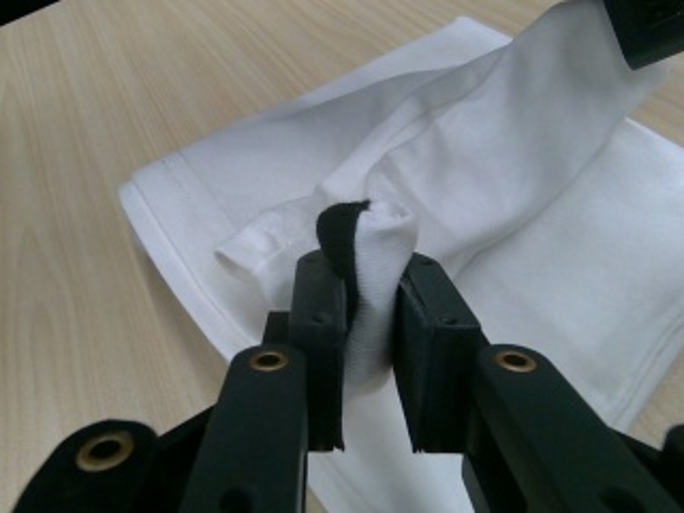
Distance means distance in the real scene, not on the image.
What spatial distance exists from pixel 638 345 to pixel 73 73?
1.099 ft

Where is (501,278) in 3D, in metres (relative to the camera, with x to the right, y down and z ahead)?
(0.055, 0.008, 0.164)

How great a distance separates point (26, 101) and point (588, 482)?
0.34 metres

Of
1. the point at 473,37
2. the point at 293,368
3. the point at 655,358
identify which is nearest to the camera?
the point at 293,368

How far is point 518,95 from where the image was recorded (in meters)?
0.17

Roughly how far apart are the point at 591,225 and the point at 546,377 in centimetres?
12.4

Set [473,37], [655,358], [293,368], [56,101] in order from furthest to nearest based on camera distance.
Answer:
[56,101]
[473,37]
[655,358]
[293,368]

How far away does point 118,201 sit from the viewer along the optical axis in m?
0.22

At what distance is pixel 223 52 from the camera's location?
0.27 metres

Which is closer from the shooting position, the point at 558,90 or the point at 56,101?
the point at 558,90

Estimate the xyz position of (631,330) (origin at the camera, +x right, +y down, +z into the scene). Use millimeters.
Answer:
(90, 23, 149)

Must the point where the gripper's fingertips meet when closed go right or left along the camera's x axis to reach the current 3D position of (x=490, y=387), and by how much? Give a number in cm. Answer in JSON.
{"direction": "right", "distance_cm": 1.7}

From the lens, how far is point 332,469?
0.14 m

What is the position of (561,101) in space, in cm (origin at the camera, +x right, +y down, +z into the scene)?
(7.7, -5.4, 16.6)

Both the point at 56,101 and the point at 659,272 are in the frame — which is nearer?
the point at 659,272

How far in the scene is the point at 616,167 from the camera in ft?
0.60

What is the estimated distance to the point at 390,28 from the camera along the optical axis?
26.0 centimetres

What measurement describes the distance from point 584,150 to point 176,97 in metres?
0.21

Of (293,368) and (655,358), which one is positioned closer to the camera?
(293,368)

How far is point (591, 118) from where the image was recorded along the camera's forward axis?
0.17 metres

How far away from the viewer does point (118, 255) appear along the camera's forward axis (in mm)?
197

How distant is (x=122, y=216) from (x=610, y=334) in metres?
0.20

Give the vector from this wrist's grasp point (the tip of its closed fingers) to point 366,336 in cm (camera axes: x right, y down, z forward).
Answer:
(0.1, 0.9, -2.2)

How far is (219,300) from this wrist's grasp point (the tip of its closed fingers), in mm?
69

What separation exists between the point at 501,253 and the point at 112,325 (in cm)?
15.0

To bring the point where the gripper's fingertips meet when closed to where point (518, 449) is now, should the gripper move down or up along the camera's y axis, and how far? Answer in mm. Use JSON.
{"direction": "down", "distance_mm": 17}

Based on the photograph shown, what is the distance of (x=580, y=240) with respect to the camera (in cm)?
16.8
